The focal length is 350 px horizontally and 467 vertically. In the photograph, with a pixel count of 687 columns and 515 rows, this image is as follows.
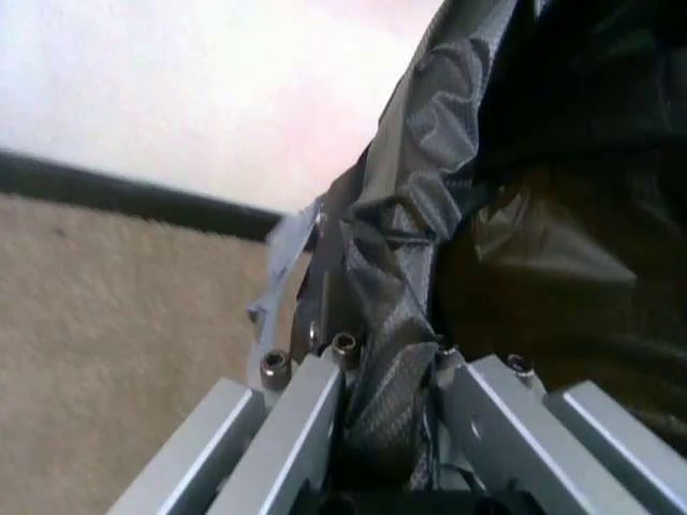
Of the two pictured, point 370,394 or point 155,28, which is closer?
point 370,394

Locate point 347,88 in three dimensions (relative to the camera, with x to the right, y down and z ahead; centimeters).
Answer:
(0.7, -14.3, 38.9)

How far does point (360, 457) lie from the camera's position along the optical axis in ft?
0.295

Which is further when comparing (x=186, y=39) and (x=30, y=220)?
(x=30, y=220)

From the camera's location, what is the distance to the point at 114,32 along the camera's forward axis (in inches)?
11.94

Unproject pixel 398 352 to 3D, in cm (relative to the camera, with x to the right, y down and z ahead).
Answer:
(1.5, 1.9, 9.2)

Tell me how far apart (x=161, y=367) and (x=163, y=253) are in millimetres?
117

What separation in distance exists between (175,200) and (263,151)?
131 mm

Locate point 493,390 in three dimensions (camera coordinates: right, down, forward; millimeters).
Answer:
(33, 21, 76)

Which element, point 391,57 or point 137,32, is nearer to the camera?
point 137,32

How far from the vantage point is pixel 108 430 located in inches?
14.17

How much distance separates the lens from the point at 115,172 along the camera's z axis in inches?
16.06

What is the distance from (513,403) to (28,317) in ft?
1.547

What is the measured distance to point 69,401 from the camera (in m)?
0.354

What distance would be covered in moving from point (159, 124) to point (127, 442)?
0.256 m

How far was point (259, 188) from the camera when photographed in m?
0.472

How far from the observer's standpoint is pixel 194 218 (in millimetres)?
482

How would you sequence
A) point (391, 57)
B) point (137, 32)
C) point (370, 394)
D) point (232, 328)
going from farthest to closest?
point (232, 328) > point (391, 57) > point (137, 32) > point (370, 394)

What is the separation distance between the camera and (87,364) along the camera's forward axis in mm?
375

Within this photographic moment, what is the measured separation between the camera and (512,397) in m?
0.073

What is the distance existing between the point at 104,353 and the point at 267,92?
0.284m

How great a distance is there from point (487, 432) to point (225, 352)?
0.424 meters

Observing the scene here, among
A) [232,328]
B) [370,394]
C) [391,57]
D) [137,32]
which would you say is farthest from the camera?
[232,328]
